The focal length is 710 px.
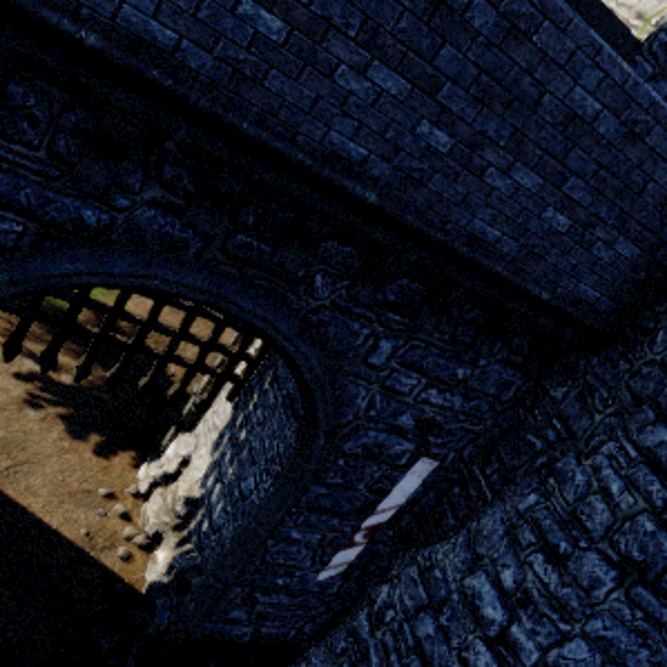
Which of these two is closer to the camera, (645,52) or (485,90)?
(485,90)

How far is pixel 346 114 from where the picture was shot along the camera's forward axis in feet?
23.1

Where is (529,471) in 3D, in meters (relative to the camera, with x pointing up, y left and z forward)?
(-2.05, -2.90, 10.06)

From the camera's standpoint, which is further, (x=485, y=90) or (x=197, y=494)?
(x=197, y=494)

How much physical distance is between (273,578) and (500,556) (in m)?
4.40

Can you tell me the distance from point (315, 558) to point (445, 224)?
6.56 metres

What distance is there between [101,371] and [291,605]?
7579 millimetres

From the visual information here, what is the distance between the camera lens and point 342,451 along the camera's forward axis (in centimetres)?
1049

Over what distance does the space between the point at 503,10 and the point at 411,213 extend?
84.0 inches

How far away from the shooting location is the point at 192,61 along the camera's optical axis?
258 inches

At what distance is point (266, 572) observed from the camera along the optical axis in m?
11.8

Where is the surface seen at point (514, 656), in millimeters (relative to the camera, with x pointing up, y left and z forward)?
(-4177, -2308, 8590)

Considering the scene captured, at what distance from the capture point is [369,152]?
7.28 m

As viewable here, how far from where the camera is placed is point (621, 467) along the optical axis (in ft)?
27.7

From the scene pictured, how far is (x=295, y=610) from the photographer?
500 inches

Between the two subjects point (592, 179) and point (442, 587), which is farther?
point (442, 587)

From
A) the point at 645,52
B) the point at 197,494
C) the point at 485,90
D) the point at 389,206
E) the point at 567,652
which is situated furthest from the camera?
the point at 197,494

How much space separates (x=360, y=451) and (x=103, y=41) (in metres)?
6.22

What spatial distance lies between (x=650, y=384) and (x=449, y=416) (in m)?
3.02

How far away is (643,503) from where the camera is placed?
800 cm

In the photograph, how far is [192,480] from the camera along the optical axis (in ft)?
45.3

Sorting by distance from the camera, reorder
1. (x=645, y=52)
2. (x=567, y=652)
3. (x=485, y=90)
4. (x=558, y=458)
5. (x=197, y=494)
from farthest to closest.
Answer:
1. (x=197, y=494)
2. (x=645, y=52)
3. (x=558, y=458)
4. (x=567, y=652)
5. (x=485, y=90)

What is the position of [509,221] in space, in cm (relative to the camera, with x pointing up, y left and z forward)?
(125, -203, 804)
